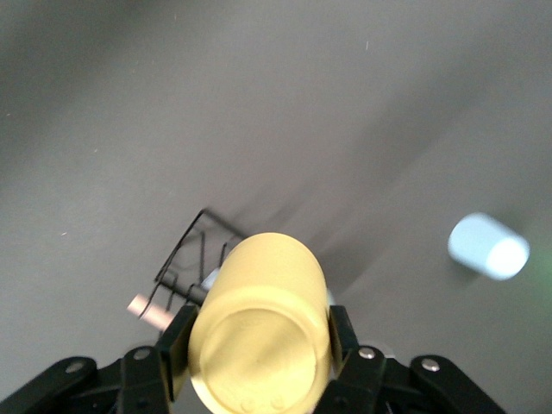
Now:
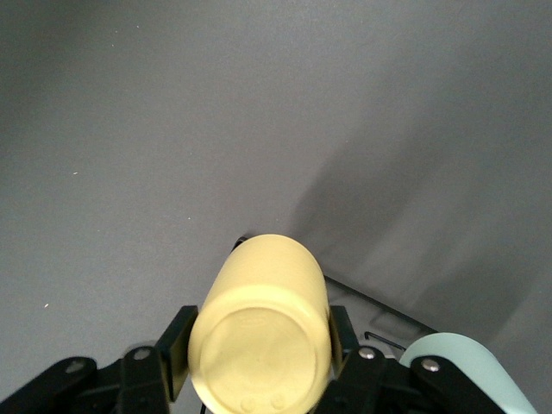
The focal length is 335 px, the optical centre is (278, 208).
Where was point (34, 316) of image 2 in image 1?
[54, 239]
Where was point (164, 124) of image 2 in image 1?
[161, 129]
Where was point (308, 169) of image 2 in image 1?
[250, 174]
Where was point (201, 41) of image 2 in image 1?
[194, 80]
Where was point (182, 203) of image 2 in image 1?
[166, 182]
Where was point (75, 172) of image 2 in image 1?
[95, 150]
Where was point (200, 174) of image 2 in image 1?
[181, 166]
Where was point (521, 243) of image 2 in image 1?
[369, 238]
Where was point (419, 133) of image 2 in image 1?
[322, 164]
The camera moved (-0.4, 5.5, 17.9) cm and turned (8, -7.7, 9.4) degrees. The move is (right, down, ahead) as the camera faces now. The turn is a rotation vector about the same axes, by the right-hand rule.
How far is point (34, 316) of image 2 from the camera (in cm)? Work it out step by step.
In image 1: (54, 239)
Lens distortion: small
With the camera's turn undone = (54, 239) rotated by (-8, 7.7, -9.4) degrees = (120, 314)
Shift in x = 120 - 34 = 86 px
Pixels from centre = 120 - 278 = -158 px
Depth = (focal length × move right - pixels from centre × move ahead) / shift = (335 × (-0.4) - (-158) × 17.9) / 86 = (-134 - (-2828.2)) / 86 = 2694.2 / 86 = 31.3 cm
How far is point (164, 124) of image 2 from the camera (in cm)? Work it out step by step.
In image 1: (161, 129)
Lens distortion: small
With the camera's turn undone = (161, 129) rotated by (-8, 7.7, -9.4) degrees = (204, 194)
Shift in y = 194 - 124 = 70 px
Pixels from centre = 194 - 208 = -14 px
Depth = (focal length × move down - pixels from centre × move ahead) / shift = (335 × 5.5 - (-14) × 17.9) / 70 = (1842.5 - (-250.6)) / 70 = 2093.1 / 70 = 29.9 cm
